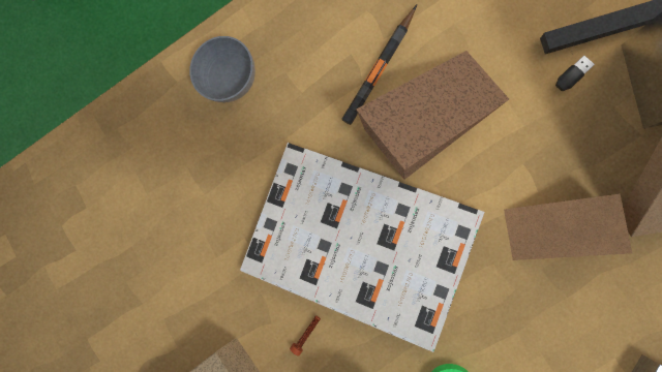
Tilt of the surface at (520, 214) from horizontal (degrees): 31
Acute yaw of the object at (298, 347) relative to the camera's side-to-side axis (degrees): 56
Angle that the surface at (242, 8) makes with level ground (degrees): 0
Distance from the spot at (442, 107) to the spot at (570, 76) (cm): 12
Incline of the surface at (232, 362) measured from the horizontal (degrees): 90
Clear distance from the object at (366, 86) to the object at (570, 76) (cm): 14
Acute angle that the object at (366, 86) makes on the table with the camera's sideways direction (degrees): 59
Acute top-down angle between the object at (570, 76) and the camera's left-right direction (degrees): 43
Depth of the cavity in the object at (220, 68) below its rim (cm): 2
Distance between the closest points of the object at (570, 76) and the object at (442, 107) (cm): 4
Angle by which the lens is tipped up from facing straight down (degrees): 11
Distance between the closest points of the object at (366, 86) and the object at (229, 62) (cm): 9
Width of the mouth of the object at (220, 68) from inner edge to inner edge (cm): 6
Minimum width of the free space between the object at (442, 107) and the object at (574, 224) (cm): 7
